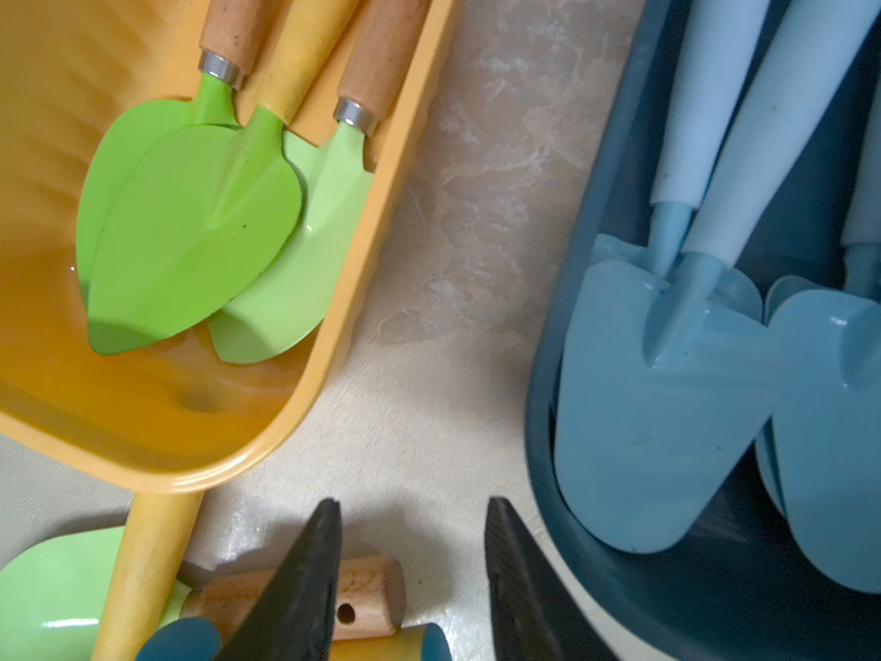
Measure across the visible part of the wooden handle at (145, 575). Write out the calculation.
Real size ≈ 2.2 cm
Edge pixels: (114, 566), (172, 584)
Size in pixels = √((172 − 114)² + (584 − 566)²) = 61 px
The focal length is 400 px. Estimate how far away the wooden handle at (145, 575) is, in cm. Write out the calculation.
Depth = focal length × real size ÷ size in pixels = 400 × 2.2 ÷ 61 = 14.4 cm
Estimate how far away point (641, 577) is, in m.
0.112
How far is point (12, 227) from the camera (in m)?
0.157
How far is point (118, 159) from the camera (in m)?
0.177
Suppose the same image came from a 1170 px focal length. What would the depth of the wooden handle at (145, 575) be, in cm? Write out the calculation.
Depth = focal length × real size ÷ size in pixels = 1170 × 2.2 ÷ 61 = 42.2 cm
